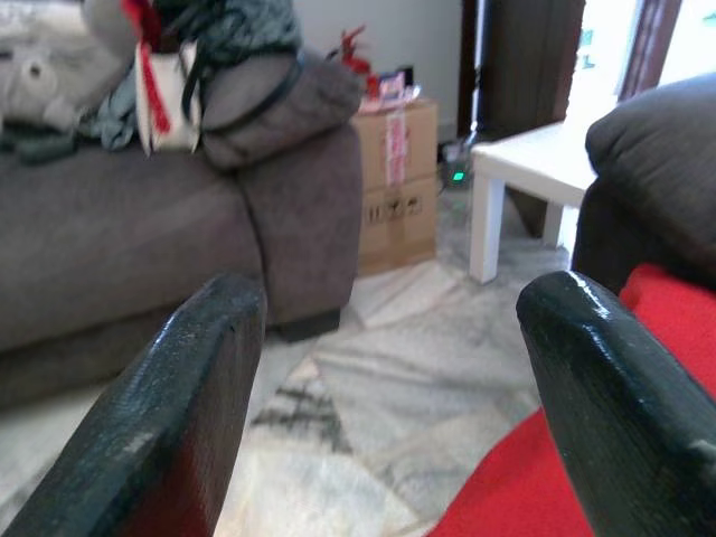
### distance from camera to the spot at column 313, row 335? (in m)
Depth: 1.00 m.

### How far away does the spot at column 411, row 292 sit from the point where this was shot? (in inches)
Maybe 44 in.

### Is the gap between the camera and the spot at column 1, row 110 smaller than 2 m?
Yes.

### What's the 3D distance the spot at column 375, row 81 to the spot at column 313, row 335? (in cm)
roughly 58 cm

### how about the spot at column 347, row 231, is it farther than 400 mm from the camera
Yes.

